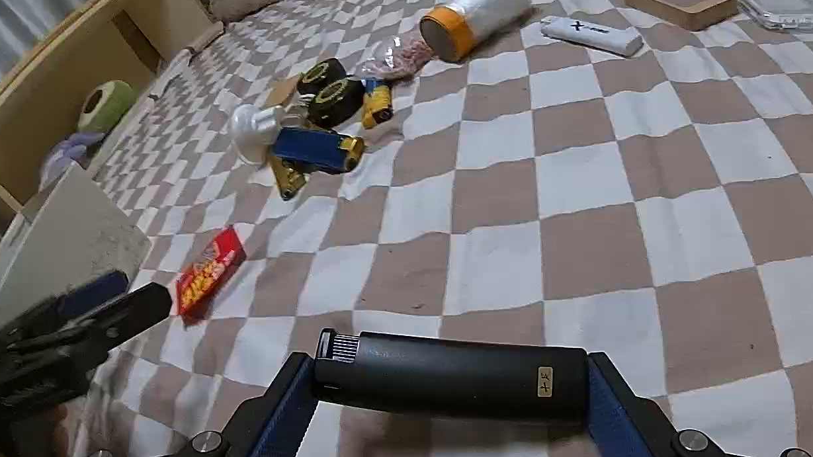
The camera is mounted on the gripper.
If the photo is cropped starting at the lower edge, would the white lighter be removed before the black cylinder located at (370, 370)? No.
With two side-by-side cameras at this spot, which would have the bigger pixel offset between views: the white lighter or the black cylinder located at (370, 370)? The black cylinder.
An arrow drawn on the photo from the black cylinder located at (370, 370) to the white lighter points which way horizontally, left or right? Right.
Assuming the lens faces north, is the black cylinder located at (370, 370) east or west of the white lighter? West.
